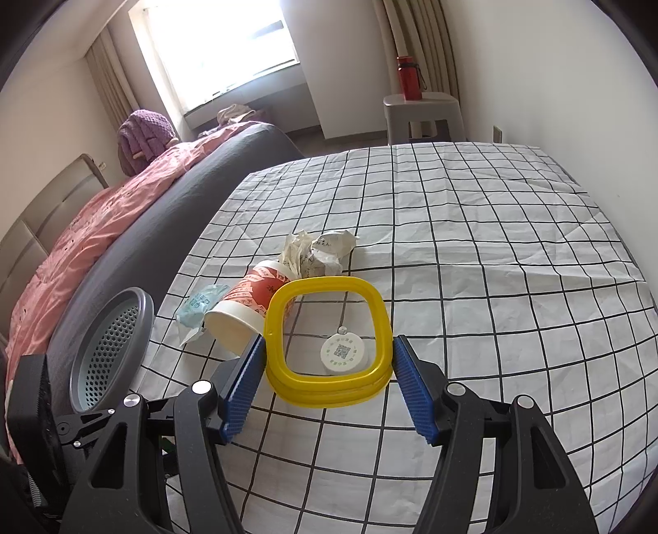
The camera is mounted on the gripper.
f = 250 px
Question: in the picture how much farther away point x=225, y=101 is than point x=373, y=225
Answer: approximately 1.510 metres

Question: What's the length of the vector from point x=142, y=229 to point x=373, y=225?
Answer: approximately 0.600 metres

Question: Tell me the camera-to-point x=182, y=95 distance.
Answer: approximately 1.852 metres

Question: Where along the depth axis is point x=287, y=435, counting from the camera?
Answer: approximately 0.171 metres

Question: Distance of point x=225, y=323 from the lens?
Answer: approximately 0.187 metres

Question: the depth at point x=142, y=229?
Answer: approximately 0.534 metres

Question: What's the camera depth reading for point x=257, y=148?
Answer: approximately 0.912 metres

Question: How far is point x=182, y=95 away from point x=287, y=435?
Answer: approximately 3.080 metres

